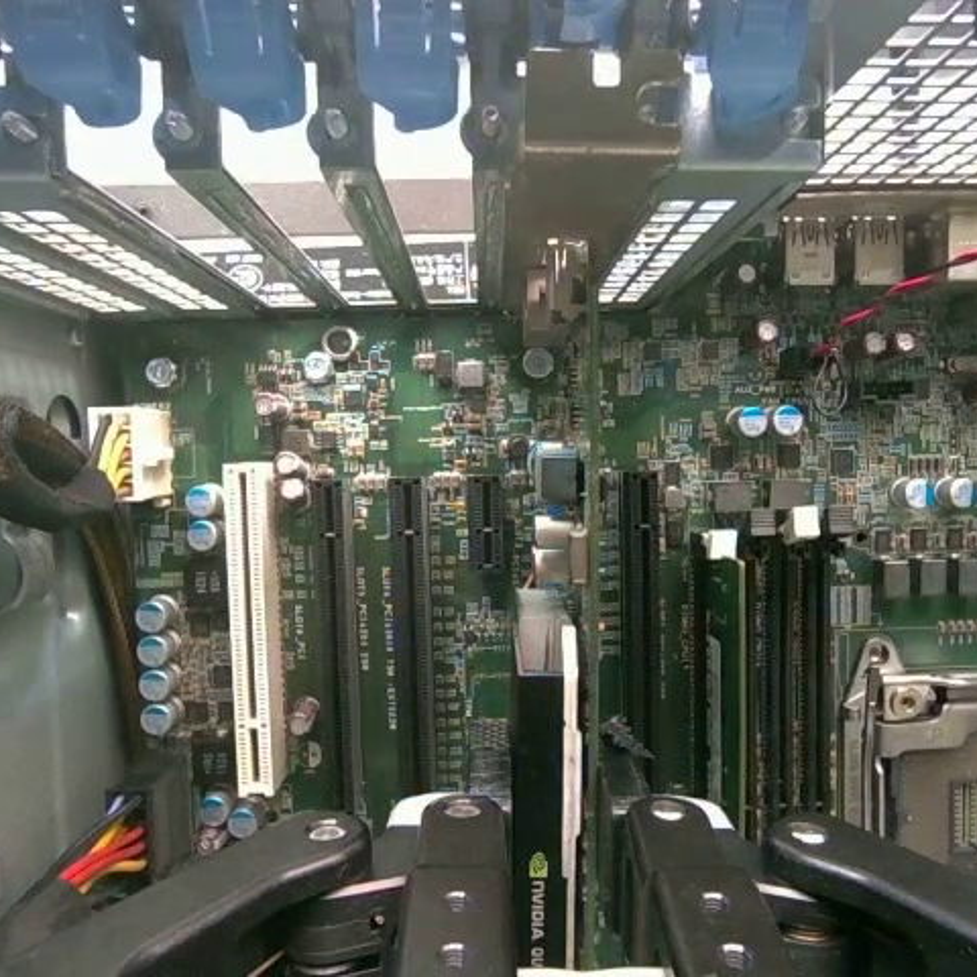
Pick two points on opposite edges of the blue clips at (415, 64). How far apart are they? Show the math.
True span ≈ 1.2 cm
Opposite edges: (359, 67), (456, 63)
Span in pixels = √((456 − 359)² + (67 − 63)²) = 97 px
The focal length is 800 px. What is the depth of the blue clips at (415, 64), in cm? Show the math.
Distance from the camera = focal length × true span / span in pixels = 800 × 1.2 / 97 = 9.9 cm
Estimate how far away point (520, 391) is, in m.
0.216
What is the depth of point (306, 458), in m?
0.214
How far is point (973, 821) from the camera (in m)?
0.223
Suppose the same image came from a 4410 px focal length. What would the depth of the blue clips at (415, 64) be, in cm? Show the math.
Distance from the camera = focal length × true span / span in pixels = 4410 × 1.2 / 97 = 54.6 cm
